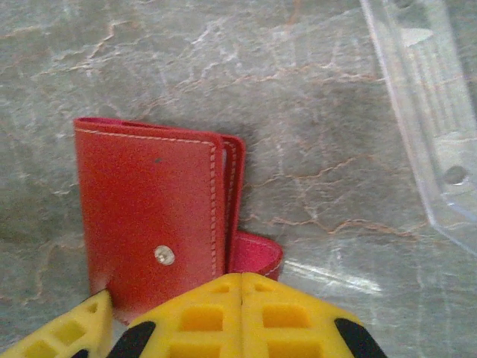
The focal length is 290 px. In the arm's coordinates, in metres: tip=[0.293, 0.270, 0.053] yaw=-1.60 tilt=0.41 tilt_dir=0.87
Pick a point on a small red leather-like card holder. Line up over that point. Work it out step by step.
Small red leather-like card holder: at (161, 186)
Where the gripper would land: (267, 244)
Error right in the image: about -0.039 m
Error up in the image: about 0.027 m
Image right, in the arm's axes = (cos(yaw), sin(yaw)) = (cos(-1.60), sin(-1.60)) = (-0.029, -1.000)
Image up, in the arm's axes = (-sin(yaw), cos(yaw)) = (1.000, -0.029)
Move = error right * image right + error up * image up = -0.039 * (-0.029, -1.000) + 0.027 * (1.000, -0.029) = (0.028, 0.038) m
Goal = tip + move = (0.293, 0.270) + (0.028, 0.038) = (0.321, 0.308) m
Length of the move = sqrt(0.028^2 + 0.038^2) = 0.047 m
Lined up already (within 0.02 m)? 0.047 >= 0.02, so no
